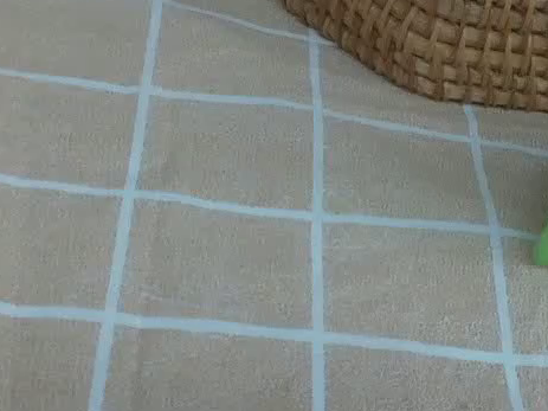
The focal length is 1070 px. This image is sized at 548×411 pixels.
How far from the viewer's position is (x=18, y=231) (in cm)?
25.1

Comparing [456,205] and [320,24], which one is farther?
[320,24]

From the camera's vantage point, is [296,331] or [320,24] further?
[320,24]

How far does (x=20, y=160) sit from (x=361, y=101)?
9.7cm

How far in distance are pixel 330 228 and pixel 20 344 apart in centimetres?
8.1

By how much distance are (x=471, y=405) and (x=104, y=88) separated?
0.129 m

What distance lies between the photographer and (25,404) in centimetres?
22.1

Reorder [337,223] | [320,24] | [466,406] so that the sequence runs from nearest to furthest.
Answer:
[466,406]
[337,223]
[320,24]

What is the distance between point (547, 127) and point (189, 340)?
0.136m

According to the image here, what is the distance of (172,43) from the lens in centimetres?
31.0

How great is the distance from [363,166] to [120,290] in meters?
0.078

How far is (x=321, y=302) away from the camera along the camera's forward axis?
0.827ft

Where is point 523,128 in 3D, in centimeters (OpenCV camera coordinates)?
(7.4, -2.3, 31.1)

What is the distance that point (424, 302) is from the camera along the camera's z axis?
0.257m

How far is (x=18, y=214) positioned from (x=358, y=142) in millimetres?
93

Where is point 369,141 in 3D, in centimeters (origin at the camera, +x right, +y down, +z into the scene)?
(2.7, -1.8, 29.6)

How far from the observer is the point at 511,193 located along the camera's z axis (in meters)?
0.290

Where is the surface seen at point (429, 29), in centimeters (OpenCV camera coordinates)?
(4.3, -5.0, 29.8)

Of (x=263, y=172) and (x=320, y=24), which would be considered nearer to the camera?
(x=263, y=172)

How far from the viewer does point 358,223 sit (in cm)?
27.2

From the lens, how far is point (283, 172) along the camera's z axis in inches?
11.05

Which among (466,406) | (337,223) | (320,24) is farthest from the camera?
(320,24)

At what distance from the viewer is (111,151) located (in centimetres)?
27.5
